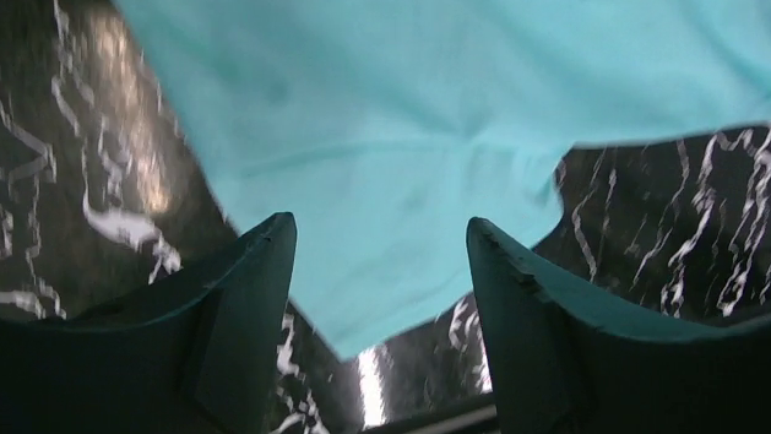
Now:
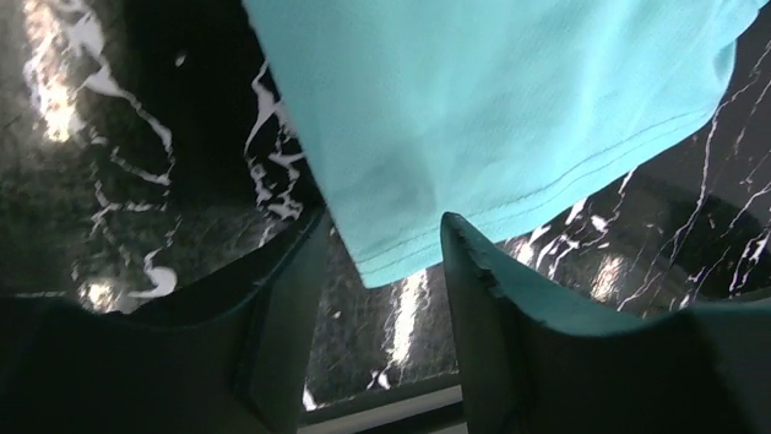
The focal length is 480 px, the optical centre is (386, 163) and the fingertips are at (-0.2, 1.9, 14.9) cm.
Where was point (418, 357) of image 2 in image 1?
[396, 401]
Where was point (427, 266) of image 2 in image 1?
[375, 345]
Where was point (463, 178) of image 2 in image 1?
[383, 291]
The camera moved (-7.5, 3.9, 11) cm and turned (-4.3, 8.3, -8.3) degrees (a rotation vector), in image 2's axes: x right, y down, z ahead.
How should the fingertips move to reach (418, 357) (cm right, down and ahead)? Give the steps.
Same point in image 1: (396, 401)
Lens distortion: small
Without the rotation = (396, 401) rotated by (4.3, -8.3, 8.3) degrees = (296, 354)
Disparity in x = 296 - 418 = -122 px
Pixels from centre = 296 - 386 = -90 px
Depth = (focal length · move right - pixels from centre · move ahead) / disparity = (480 · (-7.5) - (-90) · 11) / (-122) = (-3600 - (-990)) / (-122) = -2610 / (-122) = 21.4 cm
Right of the camera = (x - centre x) · depth / focal length = (418 - 386) · 21.4 / 480 = 1.4 cm
Down from the camera = (y - centre y) · depth / focal length = (357 - 163) · 21.4 / 480 = 8.6 cm
From the fingertips = (right, down, depth) - fingertips = (1.4, 8.6, 21.4) - (-0.2, 1.9, 14.9) = (1.6, 6.7, 6.5) cm
Would the fingertips close on that exact spot? no
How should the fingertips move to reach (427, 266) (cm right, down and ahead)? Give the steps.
Same point in image 1: (375, 345)
Lens distortion: small
Without the rotation = (375, 345) rotated by (4.3, -8.3, 8.3) degrees = (282, 299)
Disparity in x = 282 - 427 = -145 px
Pixels from centre = 282 - 386 = -104 px
Depth = (focal length · move right - pixels from centre · move ahead) / disparity = (480 · (-7.5) - (-104) · 11) / (-145) = (-3600 - (-1144)) / (-145) = -2456 / (-145) = 16.9 cm
Right of the camera = (x - centre x) · depth / focal length = (427 - 386) · 16.9 / 480 = 1.4 cm
Down from the camera = (y - centre y) · depth / focal length = (266 - 163) · 16.9 / 480 = 3.6 cm
From the fingertips = (right, down, depth) - fingertips = (1.4, 3.6, 16.9) - (-0.2, 1.9, 14.9) = (1.6, 1.7, 2.0) cm
Would the fingertips close on that exact spot? no
